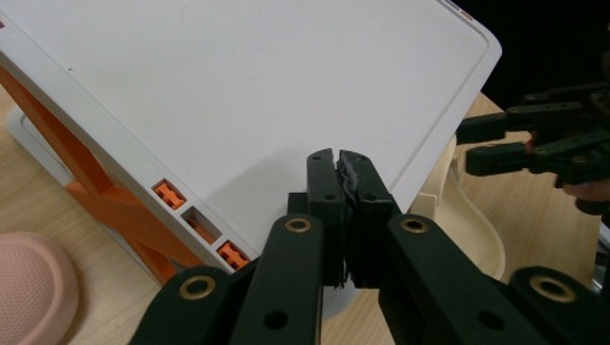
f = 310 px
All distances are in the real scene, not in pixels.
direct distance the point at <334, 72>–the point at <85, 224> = 21.7 cm.
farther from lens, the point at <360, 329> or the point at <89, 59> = The point at <360, 329>.
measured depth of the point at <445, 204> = 35.8 cm.
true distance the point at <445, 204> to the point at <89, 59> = 35.2 cm.
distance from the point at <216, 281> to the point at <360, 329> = 24.1 cm.
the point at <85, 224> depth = 23.4 cm.
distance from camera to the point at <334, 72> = 14.8 cm.
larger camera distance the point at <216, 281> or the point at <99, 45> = The point at <99, 45>.
